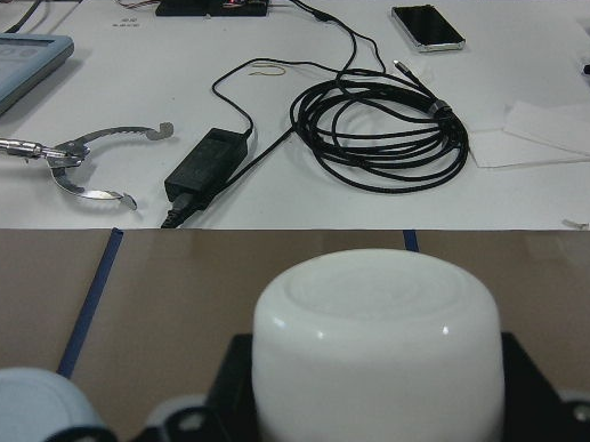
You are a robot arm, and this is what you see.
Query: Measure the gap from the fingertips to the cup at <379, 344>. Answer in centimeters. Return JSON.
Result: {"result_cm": 6.2}
